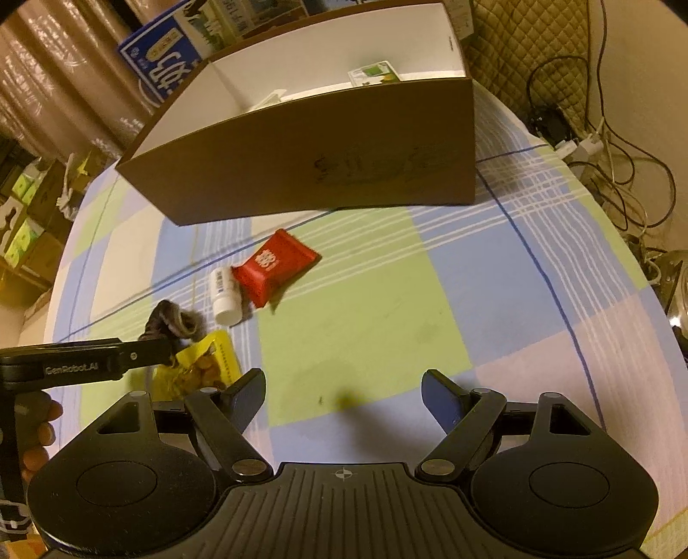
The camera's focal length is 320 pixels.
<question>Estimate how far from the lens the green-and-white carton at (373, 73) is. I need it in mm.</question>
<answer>Close to 323 mm.</answer>
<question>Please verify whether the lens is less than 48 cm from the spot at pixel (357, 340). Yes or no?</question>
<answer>Yes.</answer>
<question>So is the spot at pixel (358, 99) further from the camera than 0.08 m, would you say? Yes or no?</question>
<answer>Yes.</answer>
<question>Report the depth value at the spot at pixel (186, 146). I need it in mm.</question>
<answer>Roughly 225 mm.</answer>
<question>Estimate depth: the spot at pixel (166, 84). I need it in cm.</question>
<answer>Its depth is about 35.1 cm.</answer>
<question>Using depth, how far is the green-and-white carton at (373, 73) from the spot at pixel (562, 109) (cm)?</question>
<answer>59.8 cm</answer>
